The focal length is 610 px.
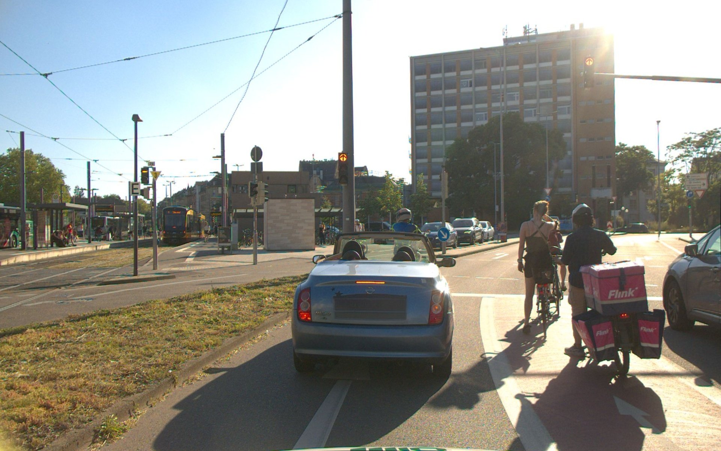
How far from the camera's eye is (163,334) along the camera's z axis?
24.2 ft

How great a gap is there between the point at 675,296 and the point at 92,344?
321 inches

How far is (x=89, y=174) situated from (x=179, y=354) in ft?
178

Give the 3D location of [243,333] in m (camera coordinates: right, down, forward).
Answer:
(-1.59, 1.37, 7.84)

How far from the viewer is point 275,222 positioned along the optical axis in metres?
34.4

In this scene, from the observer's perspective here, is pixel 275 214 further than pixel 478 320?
Yes

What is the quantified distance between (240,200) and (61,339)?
5551 centimetres

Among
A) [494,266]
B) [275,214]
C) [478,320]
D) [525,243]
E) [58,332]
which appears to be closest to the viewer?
[58,332]

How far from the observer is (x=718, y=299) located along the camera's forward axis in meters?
7.78

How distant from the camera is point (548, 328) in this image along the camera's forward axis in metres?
8.50

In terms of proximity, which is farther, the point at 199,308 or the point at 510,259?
the point at 510,259

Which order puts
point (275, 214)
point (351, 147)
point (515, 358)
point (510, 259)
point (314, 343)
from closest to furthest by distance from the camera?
1. point (314, 343)
2. point (515, 358)
3. point (351, 147)
4. point (510, 259)
5. point (275, 214)

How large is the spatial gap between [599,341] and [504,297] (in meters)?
6.62

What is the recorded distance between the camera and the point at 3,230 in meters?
39.9

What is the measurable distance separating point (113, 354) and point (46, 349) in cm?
98

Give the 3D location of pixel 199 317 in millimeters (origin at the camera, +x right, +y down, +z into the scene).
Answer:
(-2461, 1333, 8932)

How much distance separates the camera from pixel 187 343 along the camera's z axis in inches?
279

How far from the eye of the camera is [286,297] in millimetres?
11354

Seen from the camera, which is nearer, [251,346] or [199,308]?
[251,346]

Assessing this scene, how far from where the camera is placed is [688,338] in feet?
27.2

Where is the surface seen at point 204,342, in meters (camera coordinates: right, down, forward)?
(-1.87, 1.33, 7.03)

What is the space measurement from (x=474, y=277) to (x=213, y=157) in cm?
1708

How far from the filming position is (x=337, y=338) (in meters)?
5.70
